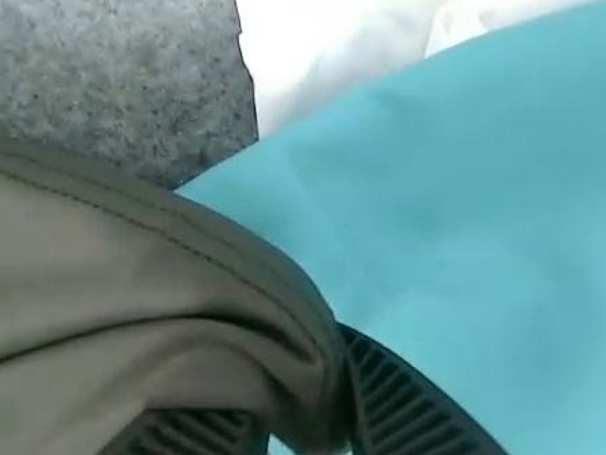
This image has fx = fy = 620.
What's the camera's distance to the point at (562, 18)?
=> ~134 mm
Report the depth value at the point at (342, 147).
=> ~144 mm
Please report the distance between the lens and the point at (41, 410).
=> ~123 mm
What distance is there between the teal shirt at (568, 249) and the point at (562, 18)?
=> ~53 mm
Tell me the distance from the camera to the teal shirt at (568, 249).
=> ~147 mm
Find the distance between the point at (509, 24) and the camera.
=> ~143 mm
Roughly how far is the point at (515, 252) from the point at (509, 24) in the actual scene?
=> ~54 mm
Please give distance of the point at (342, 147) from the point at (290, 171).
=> ~13 mm
